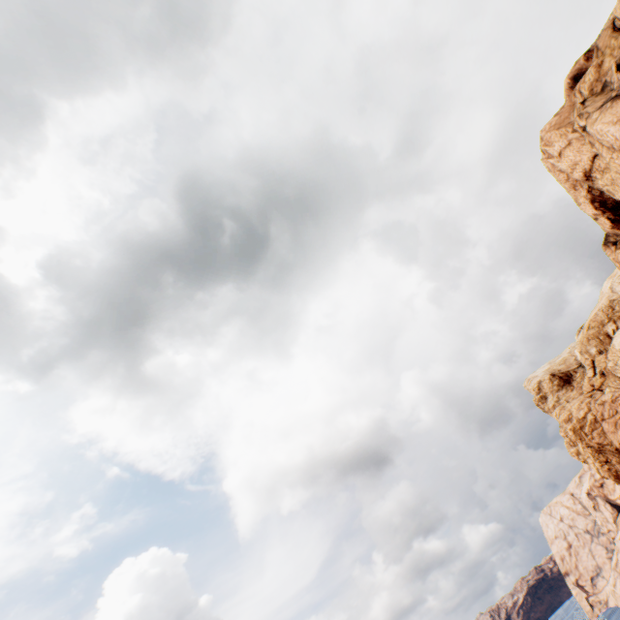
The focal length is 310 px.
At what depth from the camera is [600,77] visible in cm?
1455

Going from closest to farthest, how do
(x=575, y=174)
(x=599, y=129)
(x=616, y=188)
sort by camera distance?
(x=599, y=129), (x=616, y=188), (x=575, y=174)

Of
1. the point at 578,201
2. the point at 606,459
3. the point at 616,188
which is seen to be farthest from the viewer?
the point at 606,459

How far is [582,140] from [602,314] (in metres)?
55.7

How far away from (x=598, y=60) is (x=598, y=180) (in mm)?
5859

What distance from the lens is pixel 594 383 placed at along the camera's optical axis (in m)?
53.8

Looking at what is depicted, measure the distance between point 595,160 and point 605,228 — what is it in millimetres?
4038

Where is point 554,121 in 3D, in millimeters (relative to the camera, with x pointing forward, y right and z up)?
(16766, 13229, 10190)

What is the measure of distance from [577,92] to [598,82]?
1.36 metres

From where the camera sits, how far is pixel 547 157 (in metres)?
16.1

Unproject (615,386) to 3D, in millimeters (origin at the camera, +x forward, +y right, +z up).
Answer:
(48281, 47602, -11844)

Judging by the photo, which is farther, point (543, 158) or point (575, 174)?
point (543, 158)

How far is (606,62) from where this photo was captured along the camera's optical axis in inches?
569

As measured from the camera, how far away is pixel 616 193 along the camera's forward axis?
46.3 ft

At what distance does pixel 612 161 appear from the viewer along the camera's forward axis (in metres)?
12.2

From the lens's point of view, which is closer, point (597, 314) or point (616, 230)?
point (616, 230)

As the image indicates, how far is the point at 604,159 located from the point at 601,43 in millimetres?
6791

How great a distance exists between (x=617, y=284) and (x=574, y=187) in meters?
52.8

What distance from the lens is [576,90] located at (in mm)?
16016

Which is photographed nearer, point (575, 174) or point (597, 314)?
point (575, 174)

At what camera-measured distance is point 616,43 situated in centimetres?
1424

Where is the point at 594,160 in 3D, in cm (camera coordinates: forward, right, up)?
(1426, 1308, 688)

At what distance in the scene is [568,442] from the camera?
187ft
